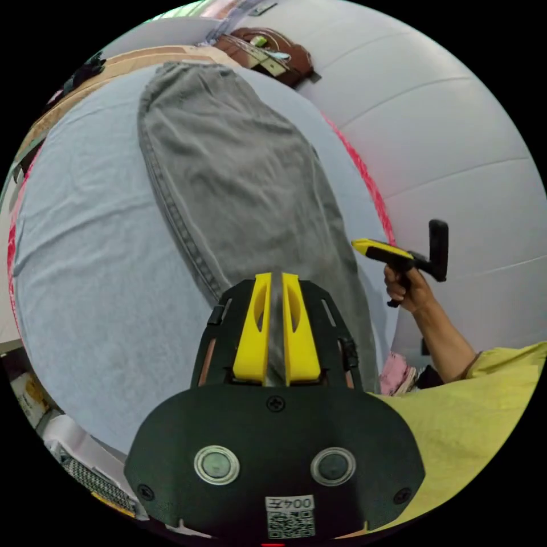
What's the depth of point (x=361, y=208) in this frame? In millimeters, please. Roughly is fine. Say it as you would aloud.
Six hundred forty millimetres
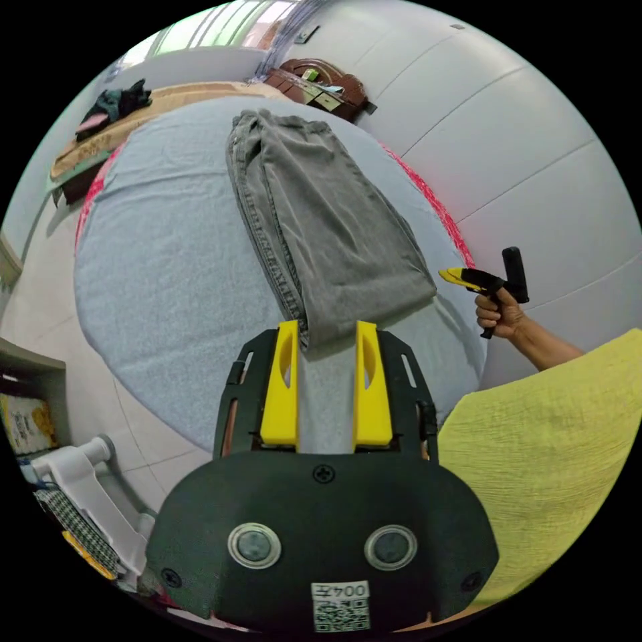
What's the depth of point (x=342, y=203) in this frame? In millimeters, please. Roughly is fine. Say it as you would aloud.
Four hundred five millimetres
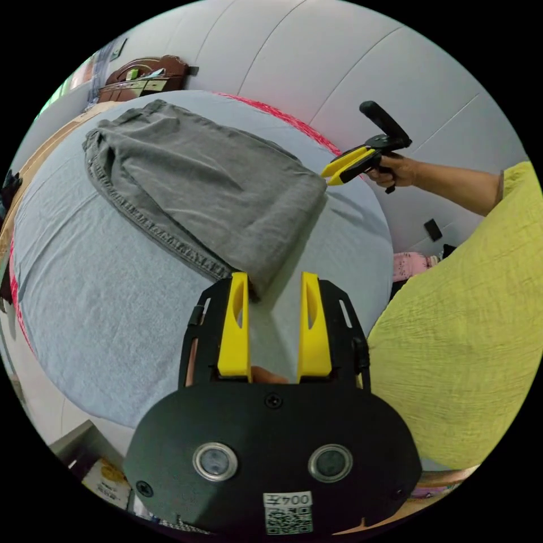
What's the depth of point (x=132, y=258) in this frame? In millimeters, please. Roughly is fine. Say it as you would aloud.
One hundred eighty-five millimetres
